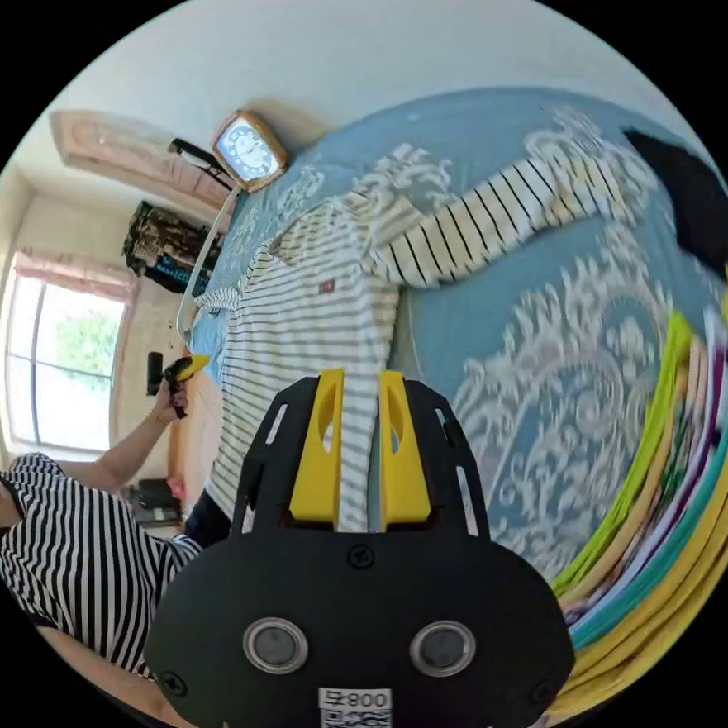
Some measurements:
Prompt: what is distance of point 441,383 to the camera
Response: Around 31.1 centimetres.

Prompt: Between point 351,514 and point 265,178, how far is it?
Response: I'd say 141.1 centimetres.

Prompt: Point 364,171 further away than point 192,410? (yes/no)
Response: No

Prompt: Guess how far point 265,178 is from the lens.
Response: Around 90.8 centimetres.

